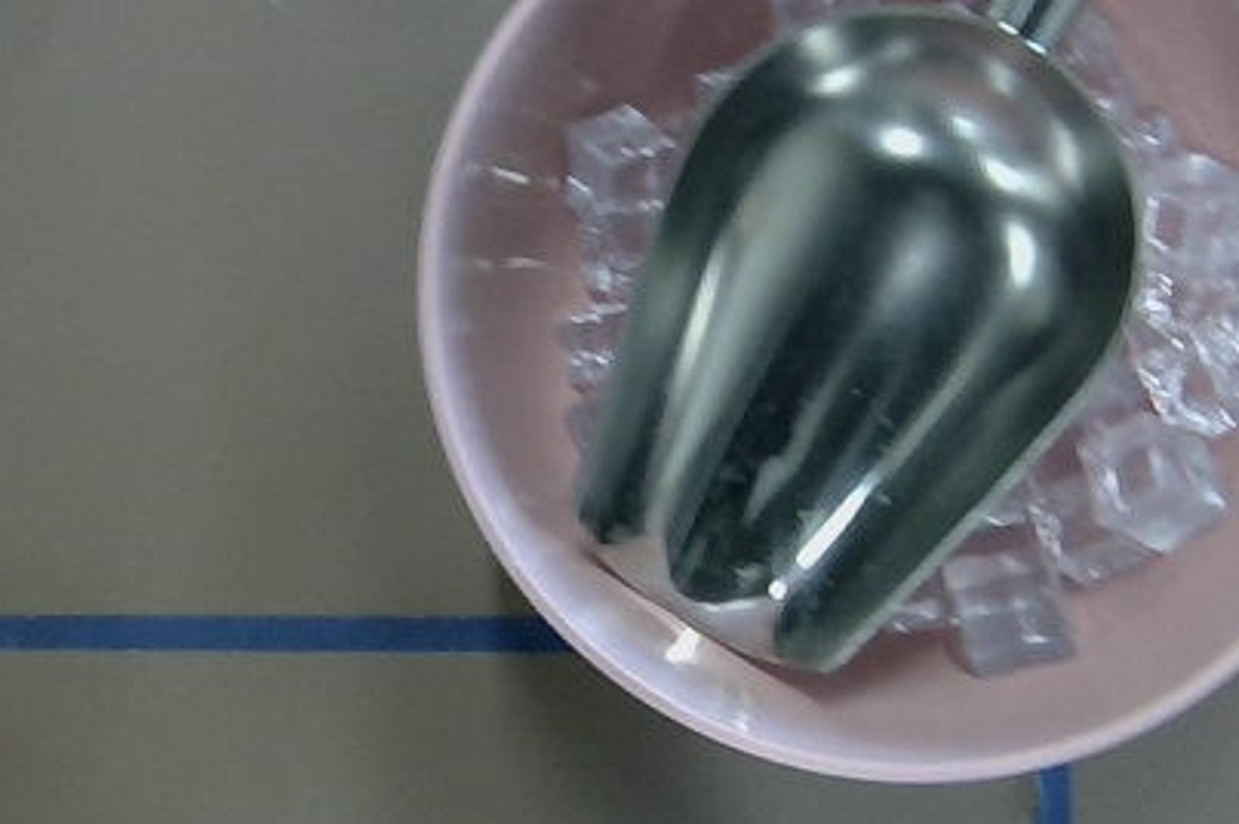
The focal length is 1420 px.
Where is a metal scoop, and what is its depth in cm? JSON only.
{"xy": [886, 278], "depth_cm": 30.4}
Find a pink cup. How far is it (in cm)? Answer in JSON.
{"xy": [647, 1], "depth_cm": 33.4}
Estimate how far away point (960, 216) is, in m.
0.298
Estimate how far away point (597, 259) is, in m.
0.361
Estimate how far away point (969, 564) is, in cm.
33.6
